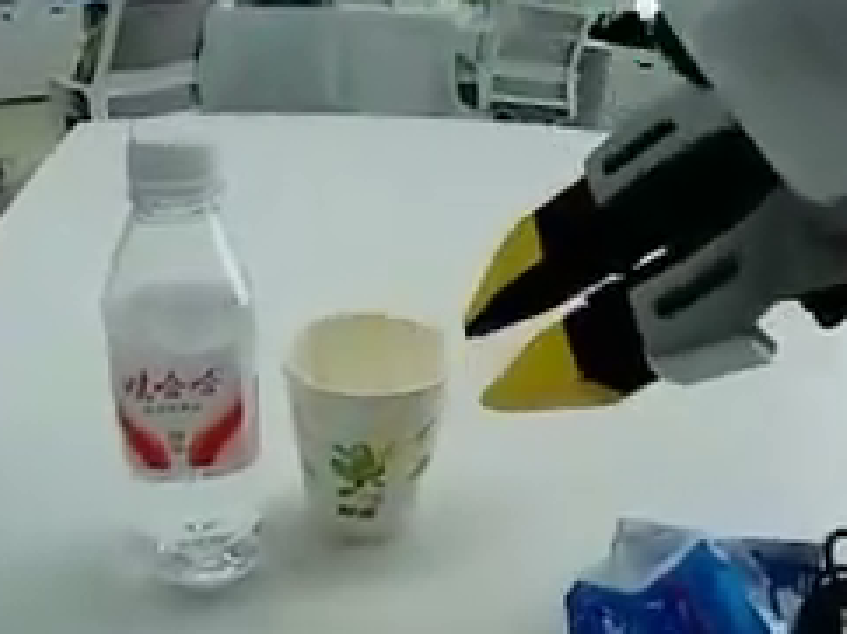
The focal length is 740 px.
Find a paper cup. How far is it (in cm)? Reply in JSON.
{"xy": [372, 408], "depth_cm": 27.3}
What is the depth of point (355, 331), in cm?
31.5
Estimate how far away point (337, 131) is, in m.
0.941
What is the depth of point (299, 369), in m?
0.293
